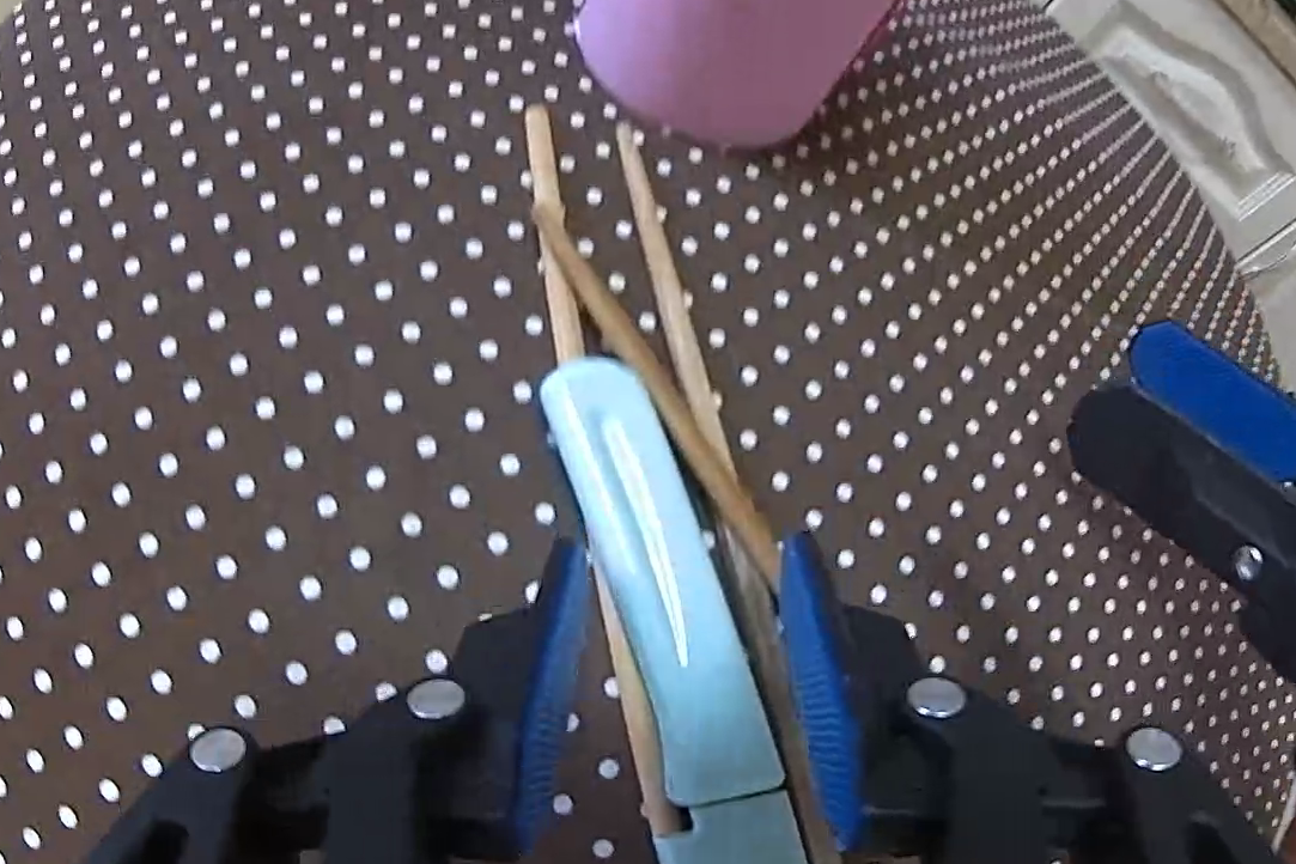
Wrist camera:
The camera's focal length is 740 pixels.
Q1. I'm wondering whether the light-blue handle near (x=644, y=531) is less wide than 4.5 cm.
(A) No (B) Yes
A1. B

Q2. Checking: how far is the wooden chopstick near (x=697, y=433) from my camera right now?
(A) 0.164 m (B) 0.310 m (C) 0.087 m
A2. A

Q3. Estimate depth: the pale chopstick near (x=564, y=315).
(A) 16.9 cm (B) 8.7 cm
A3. A

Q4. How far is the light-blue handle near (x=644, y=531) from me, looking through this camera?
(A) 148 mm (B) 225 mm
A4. A

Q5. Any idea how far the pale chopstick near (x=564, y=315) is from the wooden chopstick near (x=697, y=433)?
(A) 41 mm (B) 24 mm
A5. A

